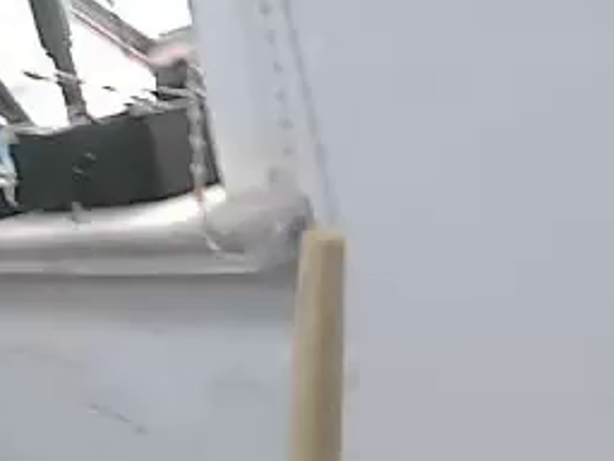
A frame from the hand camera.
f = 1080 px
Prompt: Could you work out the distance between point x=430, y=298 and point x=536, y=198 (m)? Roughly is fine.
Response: Around 0.08 m, point to point.

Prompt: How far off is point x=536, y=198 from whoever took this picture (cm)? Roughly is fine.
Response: It's 44 cm away.

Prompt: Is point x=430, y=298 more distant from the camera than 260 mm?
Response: yes

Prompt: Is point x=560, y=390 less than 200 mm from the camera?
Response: no

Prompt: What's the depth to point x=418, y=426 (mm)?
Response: Point x=418, y=426 sits about 517 mm away.

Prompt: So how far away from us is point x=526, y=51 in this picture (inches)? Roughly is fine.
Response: 17 in, roughly.

